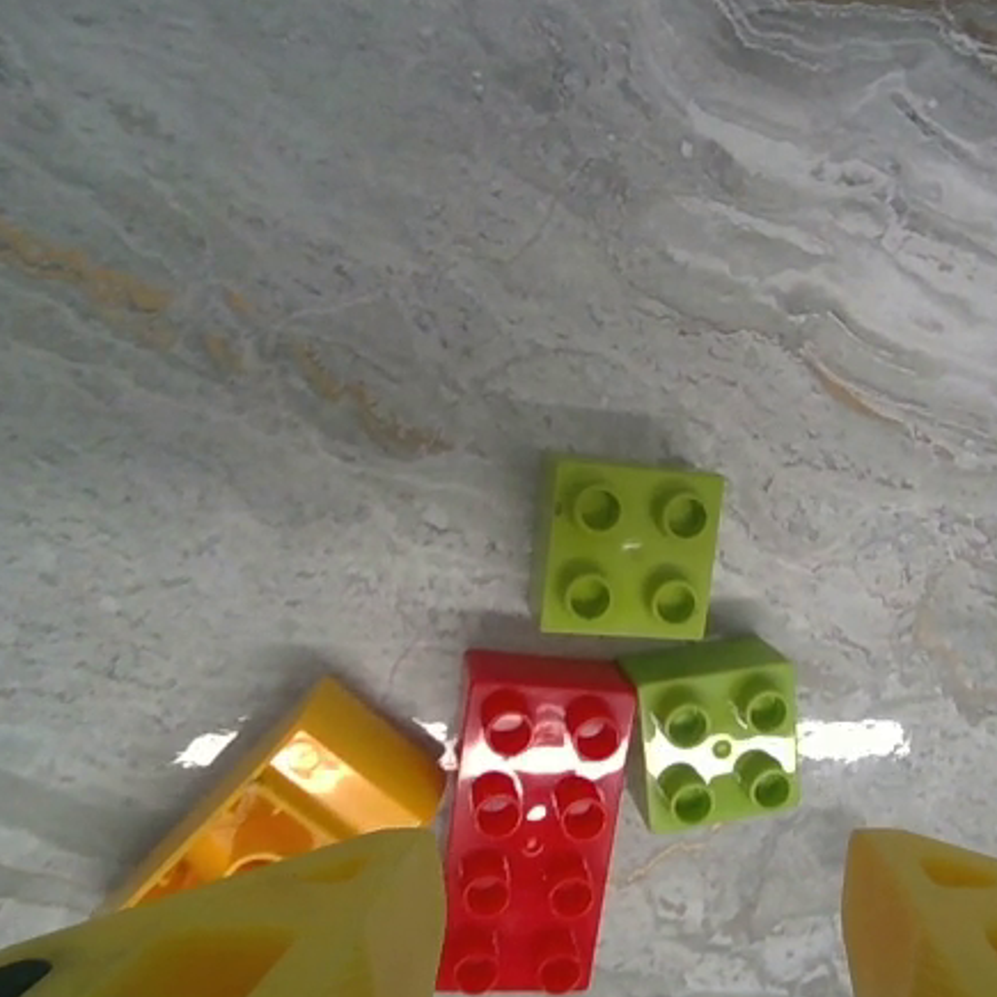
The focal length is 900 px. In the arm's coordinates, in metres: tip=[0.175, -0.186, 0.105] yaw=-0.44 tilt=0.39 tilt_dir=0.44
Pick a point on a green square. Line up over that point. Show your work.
Green square: at (633, 548)
Where the gripper would land: (538, 675)
Gap right in the picture ≈ 0.018 m
Gap up in the picture ≈ 0.023 m
Picture right, in the arm's axes = (cos(yaw), sin(yaw)) = (cos(-0.44), sin(-0.44)) = (0.905, -0.426)
Picture up, in the arm's axes = (-sin(yaw), cos(yaw)) = (0.426, 0.905)
Move = gap right · picture right + gap up · picture up = 0.018 · (0.905, -0.426) + 0.023 · (0.426, 0.905) = (0.026, 0.013) m
Target = tip + move = (0.175, -0.186) + (0.026, 0.013) = (0.201, -0.173) m
Length of the move = √(0.026² + 0.013²) = 0.029 m
Lined up before the move (within 0.02 m)? 0.029 ≥ 0.02, so no
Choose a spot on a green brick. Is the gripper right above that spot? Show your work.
Green brick: at (704, 729)
Where the gripper would land: (538, 675)
Gap right in the picture ≈ 0.031 m
Gap up in the picture ≈ -0.012 m
Picture right, in the arm's axes = (cos(yaw), sin(yaw)) = (cos(-0.44), sin(-0.44)) = (0.905, -0.426)
Picture up, in the arm's axes = (-sin(yaw), cos(yaw)) = (0.426, 0.905)
Move = gap right · picture right + gap up · picture up = 0.031 · (0.905, -0.426) + (-0.012) · (0.426, 0.905) = (0.023, -0.024) m
Target = tip + move = (0.175, -0.186) + (0.023, -0.024) = (0.198, -0.210) m
Length of the move = √(0.023² + (-0.024)²) = 0.033 m
Lined up (within 0.02 m)? 0.033 ≥ 0.02, so no
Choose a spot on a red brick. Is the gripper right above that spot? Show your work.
Red brick: at (537, 821)
Where the gripper would land: (538, 675)
Gap right in the picture ≈ -0.001 m
Gap up in the picture ≈ -0.029 m
Picture right, in the arm's axes = (cos(yaw), sin(yaw)) = (cos(-0.44), sin(-0.44)) = (0.905, -0.426)
Picture up, in the arm's axes = (-sin(yaw), cos(yaw)) = (0.426, 0.905)
Move = gap right · picture right + gap up · picture up = -0.001 · (0.905, -0.426) + (-0.029) · (0.426, 0.905) = (-0.013, -0.026) m
Target = tip + move = (0.175, -0.186) + (-0.013, -0.026) = (0.162, -0.212) m
Length of the move = √((-0.013)² + (-0.026)²) = 0.029 m
Lined up (within 0.02 m)? 0.029 ≥ 0.02, so no
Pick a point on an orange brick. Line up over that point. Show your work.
Orange brick: at (273, 805)
Where the gripper would land: (538, 675)
Gap right in the picture ≈ -0.046 m
Gap up in the picture ≈ -0.019 m
Picture right, in the arm's axes = (cos(yaw), sin(yaw)) = (cos(-0.44), sin(-0.44)) = (0.905, -0.426)
Picture up, in the arm's axes = (-sin(yaw), cos(yaw)) = (0.426, 0.905)
Move = gap right · picture right + gap up · picture up = -0.046 · (0.905, -0.426) + (-0.019) · (0.426, 0.905) = (-0.050, 0.002) m
Target = tip + move = (0.175, -0.186) + (-0.050, 0.002) = (0.125, -0.184) m
Length of the move = √((-0.050)² + 0.002²) = 0.050 m
Lined up before the move (within 0.02 m)? 0.050 ≥ 0.02, so no
